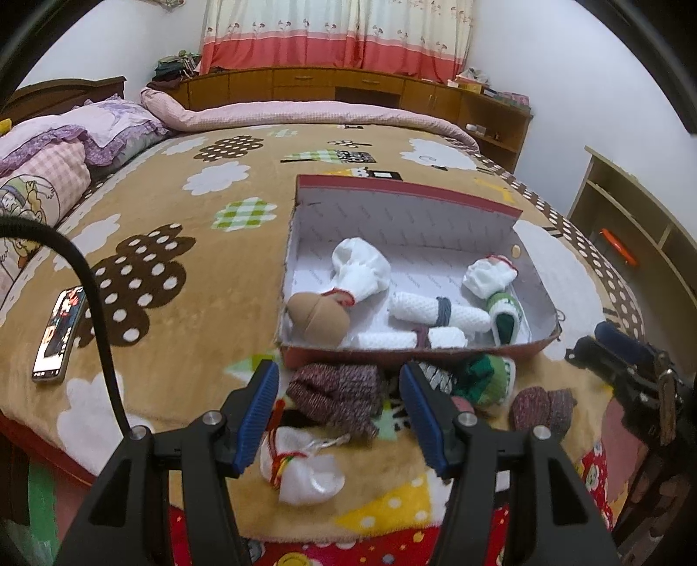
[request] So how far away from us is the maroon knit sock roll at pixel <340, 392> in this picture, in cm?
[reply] Estimated at 17.6 cm.
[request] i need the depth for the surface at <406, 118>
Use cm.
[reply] It's about 98.2 cm away.
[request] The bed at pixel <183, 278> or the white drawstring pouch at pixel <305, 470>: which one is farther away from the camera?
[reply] The bed is further.
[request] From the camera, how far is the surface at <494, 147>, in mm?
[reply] Its depth is about 1716 mm.
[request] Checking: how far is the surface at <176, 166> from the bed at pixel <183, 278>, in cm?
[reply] About 54.1 cm, straight-line.
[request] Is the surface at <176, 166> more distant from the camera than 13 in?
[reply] yes
